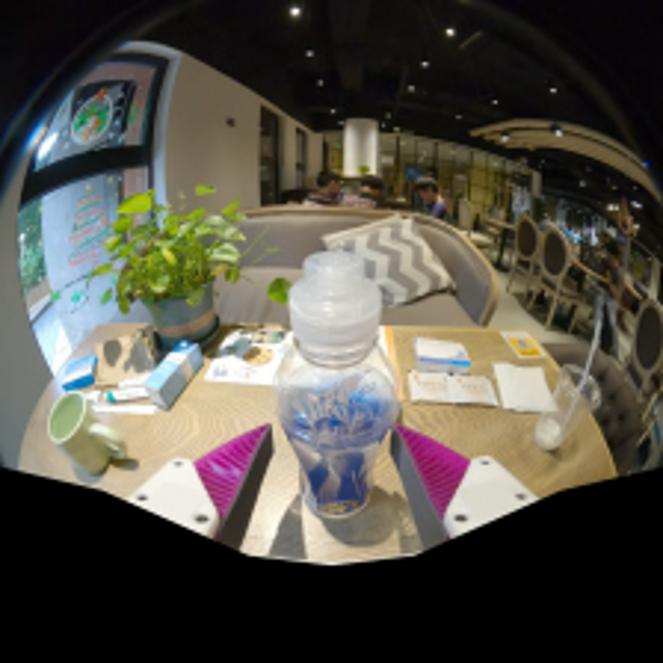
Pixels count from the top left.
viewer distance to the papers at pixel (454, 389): 36.3 cm
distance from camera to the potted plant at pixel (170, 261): 32.6 cm
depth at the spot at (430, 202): 222.2 cm
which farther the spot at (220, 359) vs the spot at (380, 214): The spot at (380, 214)
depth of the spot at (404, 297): 107.4 cm
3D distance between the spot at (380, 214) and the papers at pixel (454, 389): 117.4 cm
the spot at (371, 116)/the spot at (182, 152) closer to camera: The spot at (182, 152)
